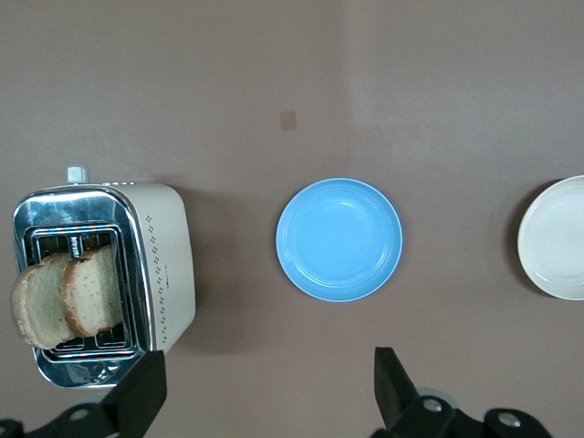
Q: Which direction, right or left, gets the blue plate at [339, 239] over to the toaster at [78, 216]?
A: Left
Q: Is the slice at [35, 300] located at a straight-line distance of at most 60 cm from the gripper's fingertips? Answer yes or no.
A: Yes
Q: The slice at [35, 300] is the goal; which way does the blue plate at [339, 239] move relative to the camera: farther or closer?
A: Closer
